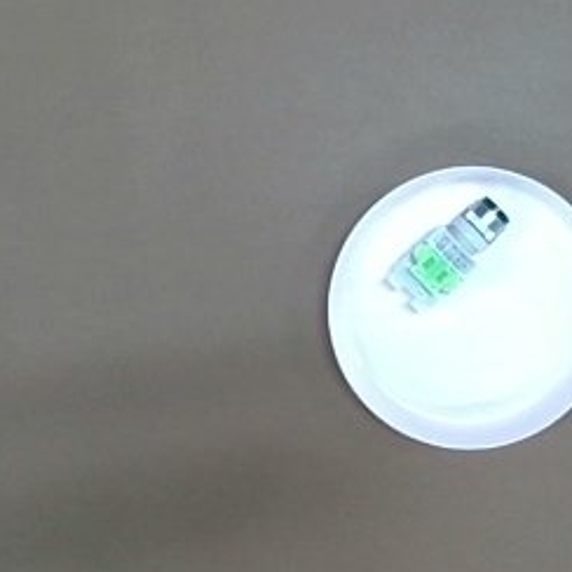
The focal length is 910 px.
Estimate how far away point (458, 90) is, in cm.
58.9
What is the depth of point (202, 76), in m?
0.592
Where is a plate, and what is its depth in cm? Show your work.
Location: (479, 369)
Endpoints: (471, 167), (471, 448)
Size in pixels = 448 − 167 = 281 px
Physical size ≈ 18.3 cm
Depth = focal length × physical size ÷ size in pixels = 910 × 18.3 ÷ 281 = 59.3 cm
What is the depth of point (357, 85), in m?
0.590
